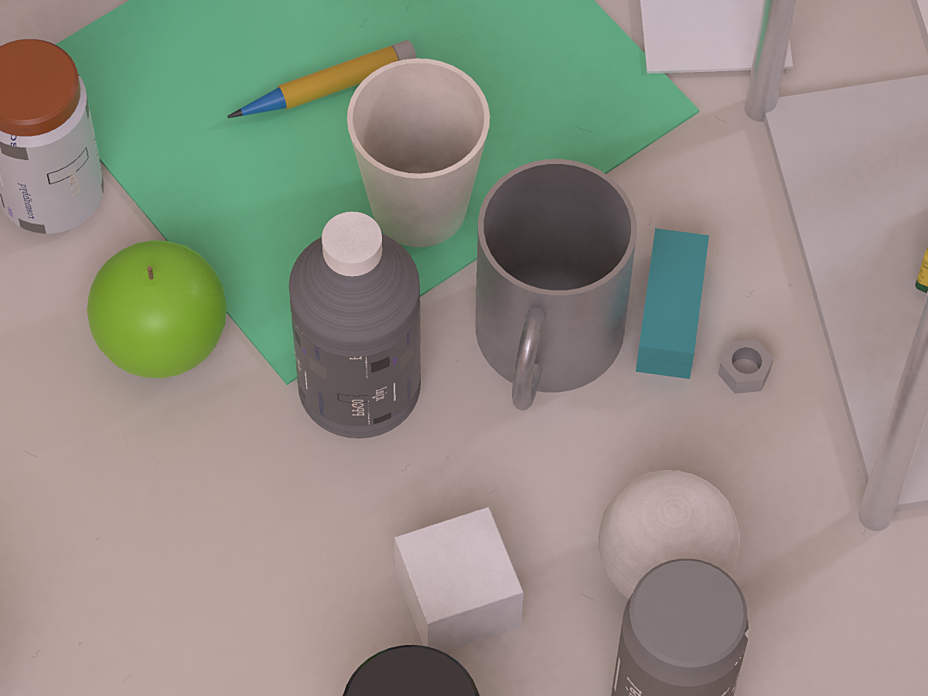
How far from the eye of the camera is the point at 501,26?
1652 mm

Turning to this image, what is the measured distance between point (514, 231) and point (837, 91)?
0.745 feet

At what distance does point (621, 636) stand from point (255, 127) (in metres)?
0.42

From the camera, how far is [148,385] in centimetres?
153.9

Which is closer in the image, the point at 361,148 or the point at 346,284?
the point at 346,284

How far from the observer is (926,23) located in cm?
126.0

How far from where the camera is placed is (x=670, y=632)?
4.338 feet

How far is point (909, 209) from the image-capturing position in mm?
1587

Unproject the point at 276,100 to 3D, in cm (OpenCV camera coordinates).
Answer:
(-10.8, -14.3, 161.1)

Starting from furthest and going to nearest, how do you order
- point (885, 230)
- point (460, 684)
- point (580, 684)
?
point (885, 230)
point (580, 684)
point (460, 684)

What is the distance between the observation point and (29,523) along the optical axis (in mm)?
1499

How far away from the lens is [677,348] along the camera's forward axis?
152.0 centimetres

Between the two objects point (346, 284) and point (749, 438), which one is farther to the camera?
point (749, 438)

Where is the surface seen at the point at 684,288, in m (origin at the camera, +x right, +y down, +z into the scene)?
(0.121, -0.032, 1.537)

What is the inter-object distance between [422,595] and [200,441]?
171 millimetres

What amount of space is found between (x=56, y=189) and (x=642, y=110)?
1.122 ft

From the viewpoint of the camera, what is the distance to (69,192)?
154.9cm
